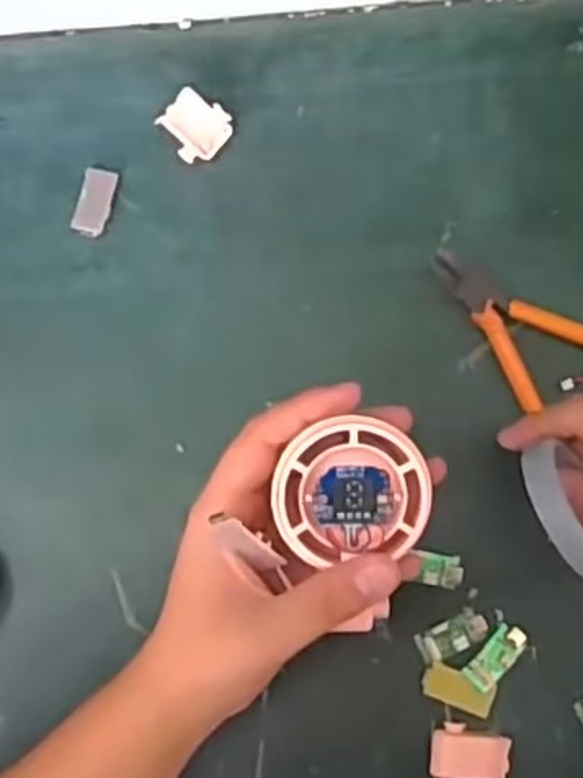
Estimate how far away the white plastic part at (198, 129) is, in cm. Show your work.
Edge pixels: (169, 104), (221, 149)
Actual size ≈ 3.3 cm
Size in the image = √((221 − 169)² + (149 − 104)²) = 69 px
Focal length ≈ 920 px
Distance from the camera = focal length × actual size / size in the image = 920 × 3.3 / 69 = 44.0 cm
